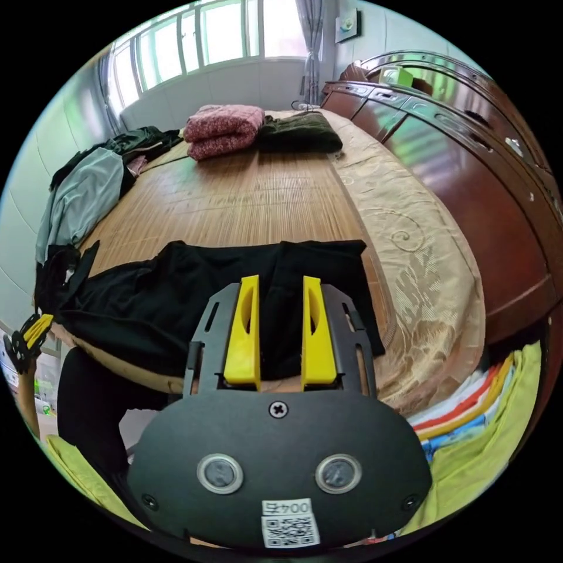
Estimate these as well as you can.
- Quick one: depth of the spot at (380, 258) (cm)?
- about 28.9cm
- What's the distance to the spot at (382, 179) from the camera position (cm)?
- about 35.8cm
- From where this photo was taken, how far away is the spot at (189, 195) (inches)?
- about 16.6in
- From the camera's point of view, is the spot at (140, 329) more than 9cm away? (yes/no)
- yes
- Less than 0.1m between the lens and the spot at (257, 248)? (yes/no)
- no
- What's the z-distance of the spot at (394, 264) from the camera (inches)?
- about 10.9in
